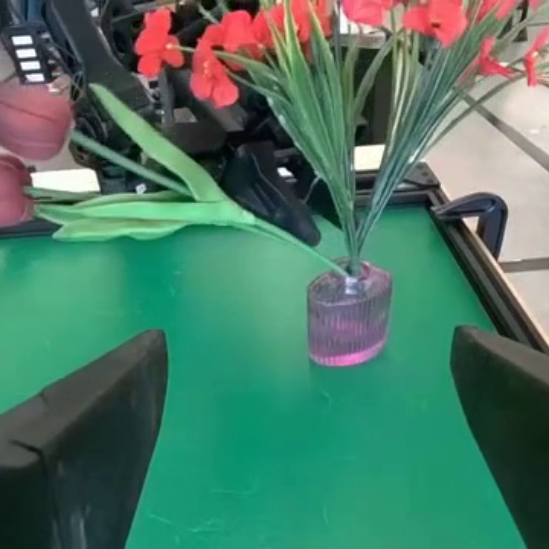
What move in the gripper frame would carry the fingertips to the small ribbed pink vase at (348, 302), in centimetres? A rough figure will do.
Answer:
Right: 6 centimeters, down: 9 centimeters and forward: 24 centimeters.
